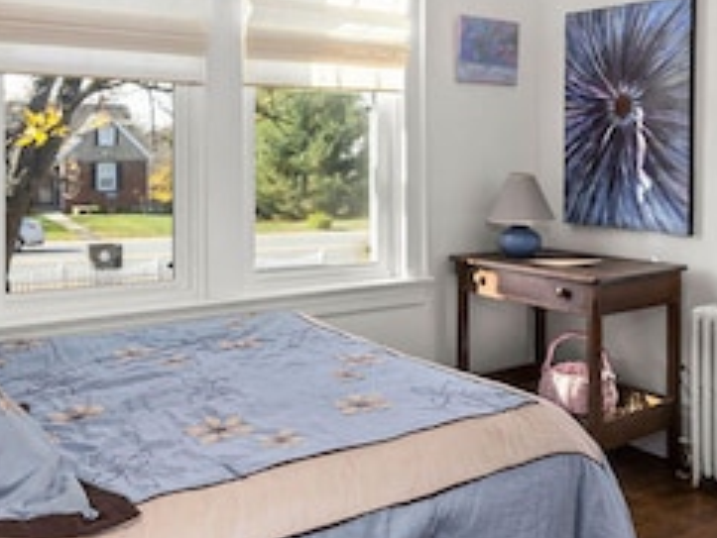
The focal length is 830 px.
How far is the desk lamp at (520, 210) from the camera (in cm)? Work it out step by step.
Edges: (520, 171), (520, 258)
True span ≈ 37.9 cm
Span in the image = 258 - 171 = 87 px
Depth = focal length * true span / span in the image = 830 * 37.9 / 87 = 361.6 cm
